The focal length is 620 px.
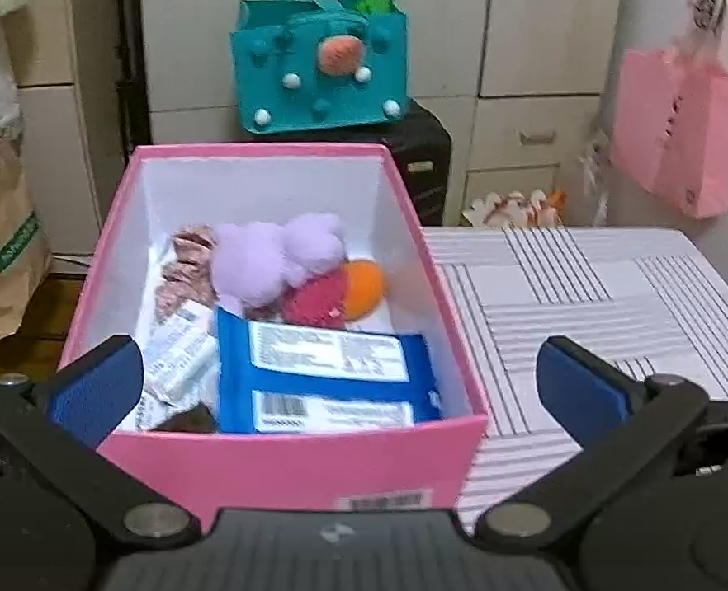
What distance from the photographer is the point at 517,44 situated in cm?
122.8

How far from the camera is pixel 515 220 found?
142.9 cm

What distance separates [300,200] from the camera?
1.664 ft

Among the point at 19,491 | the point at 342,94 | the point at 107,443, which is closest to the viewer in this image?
the point at 19,491

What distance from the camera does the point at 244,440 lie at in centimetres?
25.6

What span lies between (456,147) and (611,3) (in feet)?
1.65

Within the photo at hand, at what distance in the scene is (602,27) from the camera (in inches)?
49.07

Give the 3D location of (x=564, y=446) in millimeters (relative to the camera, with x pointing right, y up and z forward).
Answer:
(136, -106, 398)

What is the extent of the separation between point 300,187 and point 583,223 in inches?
42.08

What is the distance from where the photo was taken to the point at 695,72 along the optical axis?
0.95 m

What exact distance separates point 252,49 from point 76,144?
0.57 meters

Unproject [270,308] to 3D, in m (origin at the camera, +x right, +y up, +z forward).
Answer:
(-0.070, -0.010, 0.460)

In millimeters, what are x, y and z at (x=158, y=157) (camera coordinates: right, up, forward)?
(-164, 108, 464)

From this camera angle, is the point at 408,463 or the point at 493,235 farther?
the point at 493,235

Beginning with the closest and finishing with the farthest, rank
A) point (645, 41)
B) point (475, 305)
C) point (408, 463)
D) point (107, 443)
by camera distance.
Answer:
point (107, 443), point (408, 463), point (475, 305), point (645, 41)

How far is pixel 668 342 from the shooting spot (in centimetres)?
48.7

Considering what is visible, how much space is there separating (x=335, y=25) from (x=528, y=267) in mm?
579

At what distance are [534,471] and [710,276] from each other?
333 mm

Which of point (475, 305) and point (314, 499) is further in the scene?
point (475, 305)

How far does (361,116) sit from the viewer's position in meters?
1.05

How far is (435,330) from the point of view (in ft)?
1.17

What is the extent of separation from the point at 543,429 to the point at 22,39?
4.007ft

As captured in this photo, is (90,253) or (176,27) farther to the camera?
(90,253)
